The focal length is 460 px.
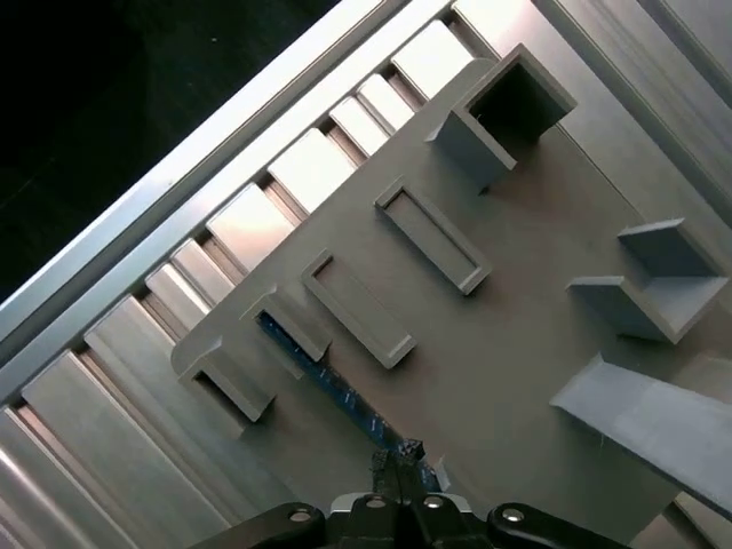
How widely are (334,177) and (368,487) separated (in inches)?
5.76

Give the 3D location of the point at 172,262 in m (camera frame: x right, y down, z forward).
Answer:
(-0.091, -0.009, 0.214)

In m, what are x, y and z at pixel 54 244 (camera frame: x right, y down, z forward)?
(-0.707, -0.083, 1.022)

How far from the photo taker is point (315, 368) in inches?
7.44

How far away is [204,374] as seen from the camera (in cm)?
19.0

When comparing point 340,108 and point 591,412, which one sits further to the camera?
point 340,108

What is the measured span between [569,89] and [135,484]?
28.0cm

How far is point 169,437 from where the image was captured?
0.699 feet

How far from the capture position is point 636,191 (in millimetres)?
217

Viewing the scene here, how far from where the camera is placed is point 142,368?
0.697 feet

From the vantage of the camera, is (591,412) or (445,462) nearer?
(591,412)

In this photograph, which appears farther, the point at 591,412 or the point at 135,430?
the point at 135,430

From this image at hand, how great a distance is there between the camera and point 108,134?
102.2 centimetres

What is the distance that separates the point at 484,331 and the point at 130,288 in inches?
6.60

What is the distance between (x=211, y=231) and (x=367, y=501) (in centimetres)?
14.5

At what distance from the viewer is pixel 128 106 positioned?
102.3 cm

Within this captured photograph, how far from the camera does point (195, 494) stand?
213 mm

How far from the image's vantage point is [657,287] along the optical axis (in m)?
0.205

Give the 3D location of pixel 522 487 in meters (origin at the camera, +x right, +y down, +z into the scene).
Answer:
(0.075, 0.098, 0.212)

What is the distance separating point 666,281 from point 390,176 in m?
0.133

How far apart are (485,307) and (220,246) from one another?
0.128 m
